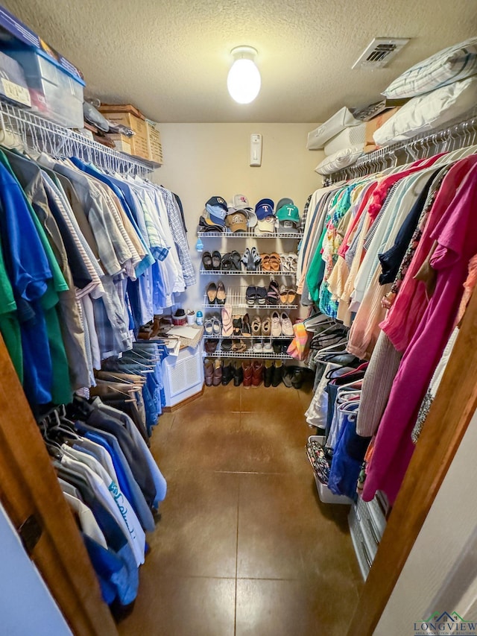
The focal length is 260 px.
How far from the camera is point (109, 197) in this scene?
1181mm

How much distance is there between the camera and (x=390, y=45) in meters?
1.13

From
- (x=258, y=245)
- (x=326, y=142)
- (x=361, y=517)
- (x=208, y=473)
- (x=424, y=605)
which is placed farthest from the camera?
(x=258, y=245)

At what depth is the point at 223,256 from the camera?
236 cm

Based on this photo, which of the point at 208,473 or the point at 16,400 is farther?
the point at 208,473

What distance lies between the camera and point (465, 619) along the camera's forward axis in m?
0.42

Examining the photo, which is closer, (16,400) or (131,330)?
(16,400)

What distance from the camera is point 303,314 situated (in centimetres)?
263

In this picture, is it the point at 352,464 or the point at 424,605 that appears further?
the point at 352,464

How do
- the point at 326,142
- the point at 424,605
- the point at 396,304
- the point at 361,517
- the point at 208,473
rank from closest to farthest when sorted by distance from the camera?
the point at 424,605 → the point at 396,304 → the point at 361,517 → the point at 208,473 → the point at 326,142

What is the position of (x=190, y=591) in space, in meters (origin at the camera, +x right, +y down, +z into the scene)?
(-0.21, 1.22, 1.16)

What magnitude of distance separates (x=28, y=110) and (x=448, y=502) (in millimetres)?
1749

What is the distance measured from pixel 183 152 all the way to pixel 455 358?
244 centimetres

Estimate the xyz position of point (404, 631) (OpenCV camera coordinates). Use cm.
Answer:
(36, 68, 56)

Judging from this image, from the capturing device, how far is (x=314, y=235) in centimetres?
176

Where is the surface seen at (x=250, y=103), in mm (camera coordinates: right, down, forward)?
(82, -1431, 1736)

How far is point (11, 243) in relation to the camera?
726mm

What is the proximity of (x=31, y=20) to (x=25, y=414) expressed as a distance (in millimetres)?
1511

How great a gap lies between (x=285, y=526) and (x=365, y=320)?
1203 mm

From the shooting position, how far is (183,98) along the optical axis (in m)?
1.68

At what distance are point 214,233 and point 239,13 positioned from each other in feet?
4.35

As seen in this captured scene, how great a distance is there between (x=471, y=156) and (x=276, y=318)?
187cm

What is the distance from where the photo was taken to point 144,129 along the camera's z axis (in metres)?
1.92
